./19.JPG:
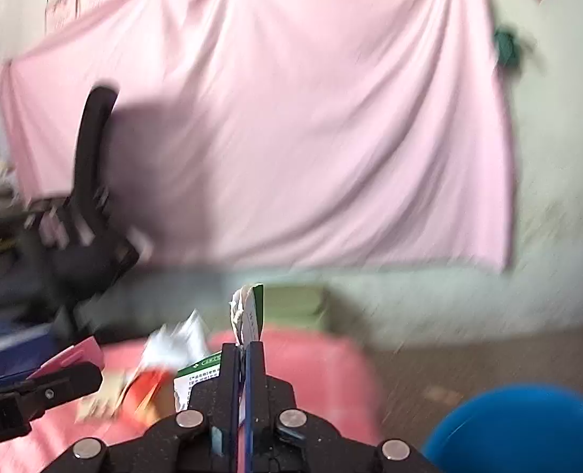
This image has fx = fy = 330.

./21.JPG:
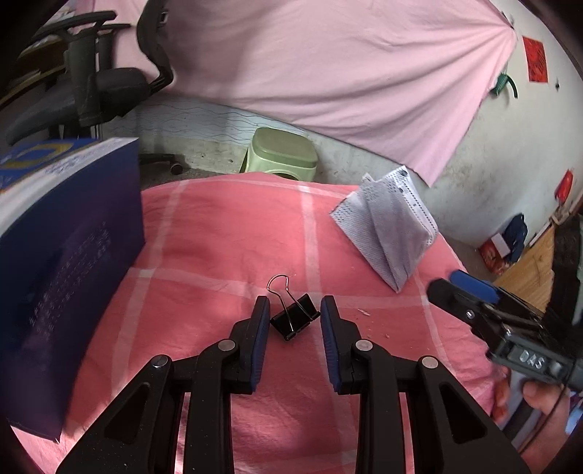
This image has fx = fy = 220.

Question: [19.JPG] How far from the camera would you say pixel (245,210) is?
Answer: Approx. 1023 mm.

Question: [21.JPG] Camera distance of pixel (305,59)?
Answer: Approx. 572 mm.

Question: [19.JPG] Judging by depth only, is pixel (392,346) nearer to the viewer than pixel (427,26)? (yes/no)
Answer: No.

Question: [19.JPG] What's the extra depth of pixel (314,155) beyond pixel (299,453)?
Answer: Approx. 894 mm.

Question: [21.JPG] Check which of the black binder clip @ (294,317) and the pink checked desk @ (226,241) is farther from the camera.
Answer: The pink checked desk.

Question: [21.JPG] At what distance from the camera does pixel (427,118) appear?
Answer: Approx. 733 mm.

